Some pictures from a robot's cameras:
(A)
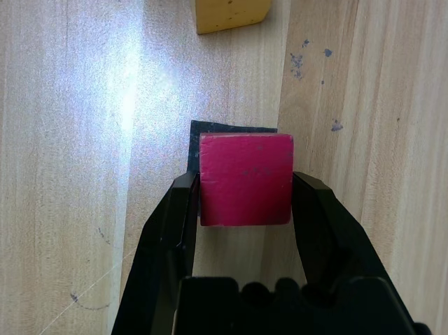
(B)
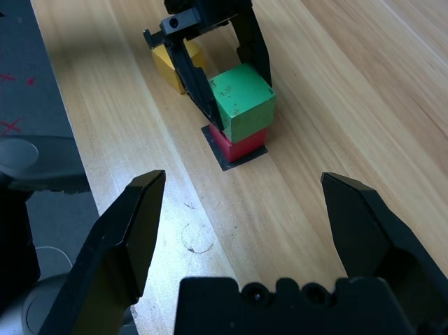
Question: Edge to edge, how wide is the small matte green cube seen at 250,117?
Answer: approximately 0.043 m

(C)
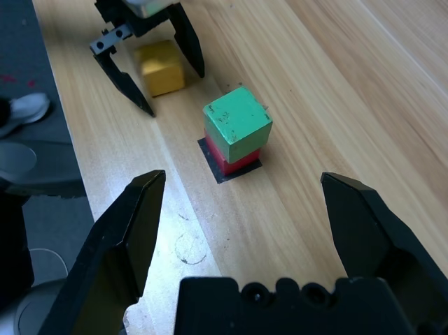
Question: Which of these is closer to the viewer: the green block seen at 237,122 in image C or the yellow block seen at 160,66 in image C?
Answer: the green block

